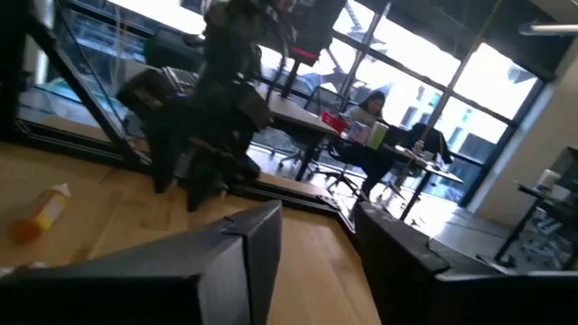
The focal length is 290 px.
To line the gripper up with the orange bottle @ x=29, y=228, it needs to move 33.4 cm left.
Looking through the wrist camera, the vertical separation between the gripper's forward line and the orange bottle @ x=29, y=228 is 14.5 cm down.
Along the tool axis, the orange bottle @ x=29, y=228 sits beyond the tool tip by 20.6 cm.
